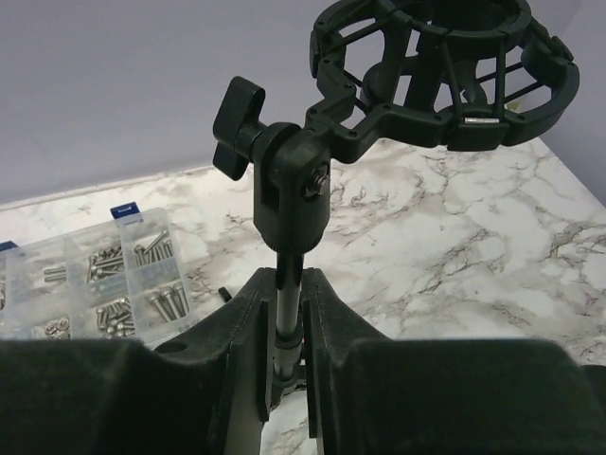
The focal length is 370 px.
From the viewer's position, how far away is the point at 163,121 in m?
0.42

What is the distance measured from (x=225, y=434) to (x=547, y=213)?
0.51m

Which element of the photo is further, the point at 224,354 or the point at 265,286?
the point at 265,286

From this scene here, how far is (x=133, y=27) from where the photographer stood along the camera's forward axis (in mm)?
331

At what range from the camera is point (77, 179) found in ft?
1.45

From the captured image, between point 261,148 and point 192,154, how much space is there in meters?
0.41

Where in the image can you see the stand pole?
(289, 270)

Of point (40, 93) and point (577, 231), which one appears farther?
point (577, 231)

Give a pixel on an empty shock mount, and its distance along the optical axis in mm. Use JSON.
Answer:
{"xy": [492, 123], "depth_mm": 108}

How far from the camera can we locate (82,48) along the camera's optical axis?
33.1cm

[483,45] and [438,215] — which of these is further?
[438,215]

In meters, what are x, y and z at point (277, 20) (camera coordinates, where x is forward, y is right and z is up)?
(0.367, -0.027, 0.208)

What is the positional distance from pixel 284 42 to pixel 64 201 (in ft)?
1.03

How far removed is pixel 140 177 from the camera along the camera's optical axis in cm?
46.6

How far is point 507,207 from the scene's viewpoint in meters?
0.46

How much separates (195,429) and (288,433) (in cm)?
29.8

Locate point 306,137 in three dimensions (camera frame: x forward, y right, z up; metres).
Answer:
(0.091, 0.000, 0.022)

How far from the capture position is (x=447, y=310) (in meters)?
0.38

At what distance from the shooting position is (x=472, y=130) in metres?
0.11
